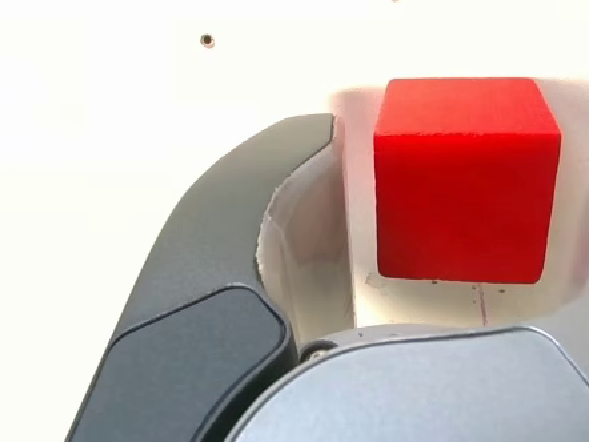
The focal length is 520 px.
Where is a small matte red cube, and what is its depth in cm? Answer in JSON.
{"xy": [468, 148], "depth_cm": 10.8}
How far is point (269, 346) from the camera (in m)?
0.066
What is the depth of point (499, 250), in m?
0.117
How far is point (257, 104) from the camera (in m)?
0.158
